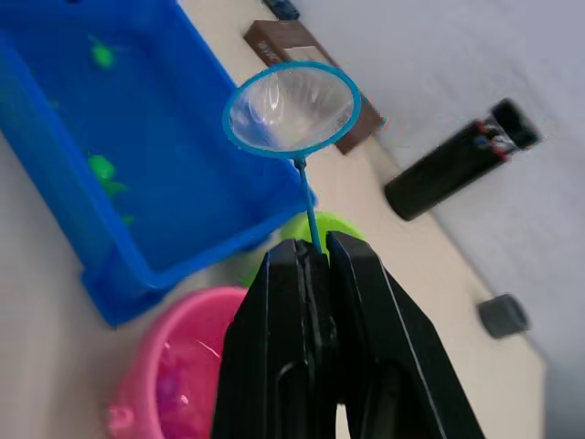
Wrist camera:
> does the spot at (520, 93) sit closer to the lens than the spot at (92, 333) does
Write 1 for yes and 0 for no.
0
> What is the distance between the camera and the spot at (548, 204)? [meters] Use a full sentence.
The distance from the camera to the spot at (548, 204) is 0.600 m.
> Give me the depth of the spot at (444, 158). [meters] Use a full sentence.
The depth of the spot at (444, 158) is 0.526 m.
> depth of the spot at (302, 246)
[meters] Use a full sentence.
The depth of the spot at (302, 246) is 0.086 m.
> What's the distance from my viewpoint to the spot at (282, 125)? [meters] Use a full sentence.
The estimated depth of the spot at (282, 125) from the camera is 0.187 m.
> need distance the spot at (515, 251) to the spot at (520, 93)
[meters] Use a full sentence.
The segment joining the spot at (515, 251) and the spot at (520, 93) has a length of 0.278 m.
